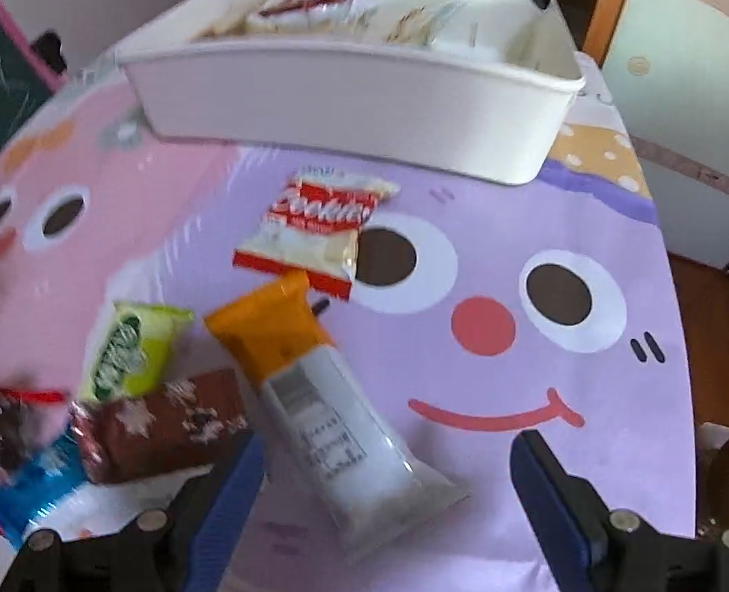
lens-to-orange-and-white bar at (323,401) distance: 16 centimetres
the brown bar depth: 15 centimetres
white bin in frame: Y
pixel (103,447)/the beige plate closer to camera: Not in the image
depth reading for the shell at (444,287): Shell not found
